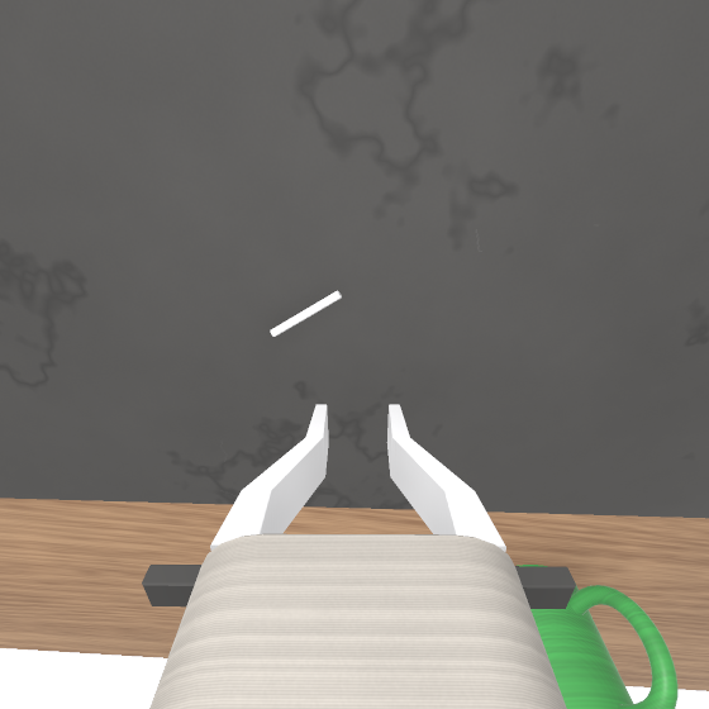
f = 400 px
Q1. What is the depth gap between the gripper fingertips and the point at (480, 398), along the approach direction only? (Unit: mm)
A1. Estimated 19 millimetres.

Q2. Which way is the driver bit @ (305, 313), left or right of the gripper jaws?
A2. Easy: left.

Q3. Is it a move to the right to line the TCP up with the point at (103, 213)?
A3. nope

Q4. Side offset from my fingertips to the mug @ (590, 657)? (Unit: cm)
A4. My estimate is 12.7 centimetres right.

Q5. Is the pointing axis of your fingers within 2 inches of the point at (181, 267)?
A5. nope

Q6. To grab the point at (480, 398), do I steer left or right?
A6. Right, I think.

